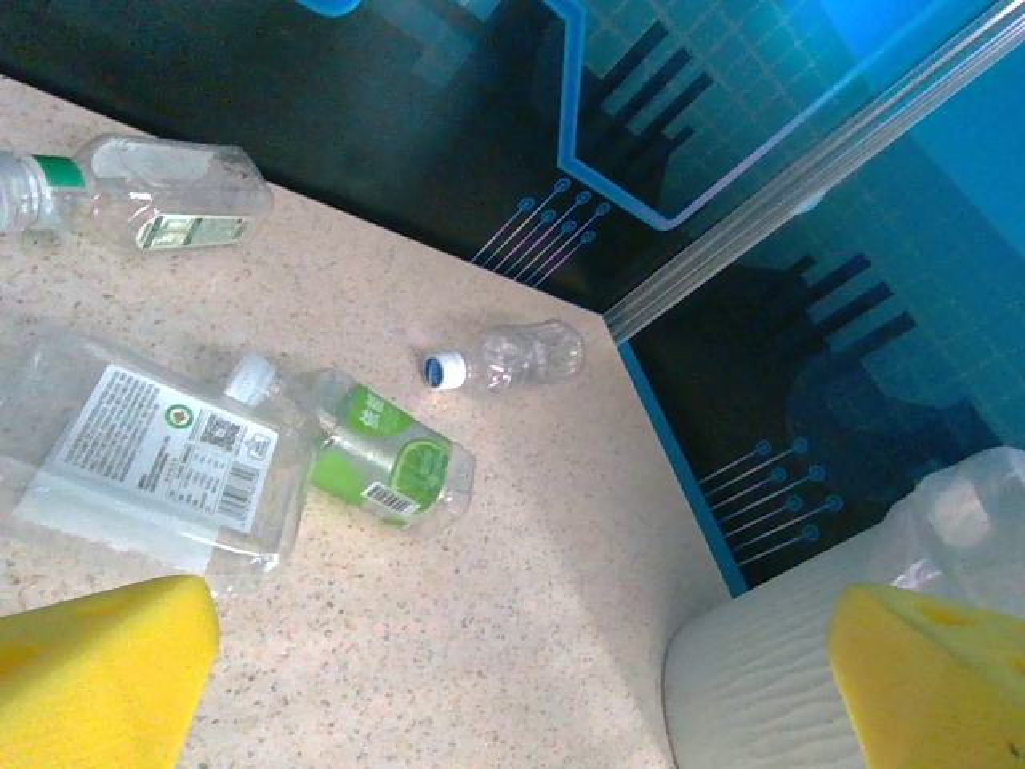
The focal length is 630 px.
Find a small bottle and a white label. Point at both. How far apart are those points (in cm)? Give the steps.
Small bottle: at (136, 193), depth ≈ 35.6 cm
White label: at (172, 231), depth ≈ 38.5 cm
Difference in the image plane ≈ 1.6 cm
Depth difference = 38.5 - 35.6 = 2.9 cm
Straight-line distance = sqrt(difference in the image plane^2 + depth difference^2) = sqrt(1.6^2 + 2.9^2) = 3.3 cm
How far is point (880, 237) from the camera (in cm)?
69.8
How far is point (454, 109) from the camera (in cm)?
54.1
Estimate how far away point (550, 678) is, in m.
0.43
